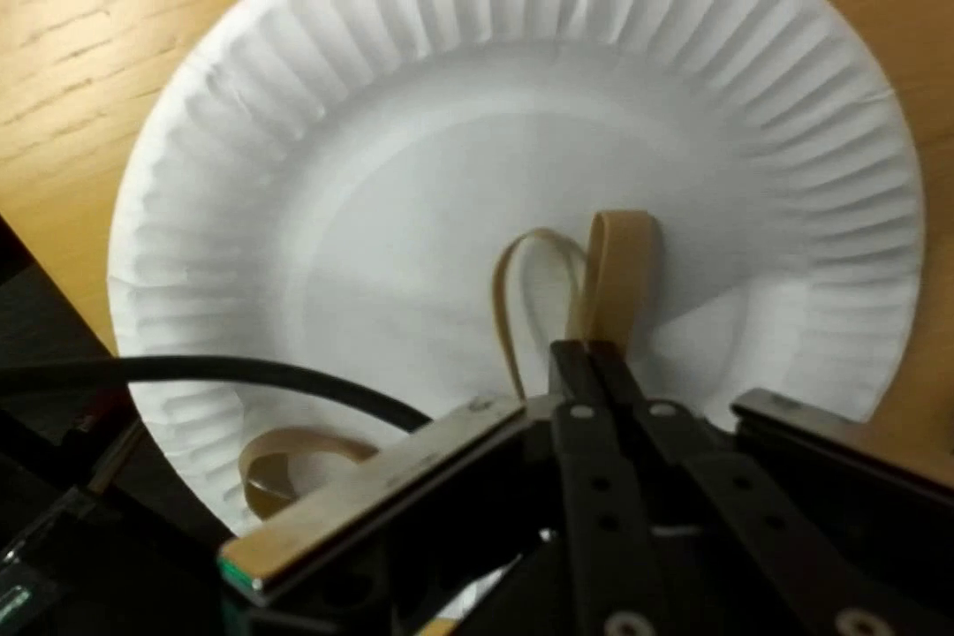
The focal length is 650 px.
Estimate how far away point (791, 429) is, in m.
0.118
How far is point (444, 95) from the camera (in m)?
0.165
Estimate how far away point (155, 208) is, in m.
0.167
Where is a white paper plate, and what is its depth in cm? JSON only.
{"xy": [382, 131], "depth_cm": 16.7}
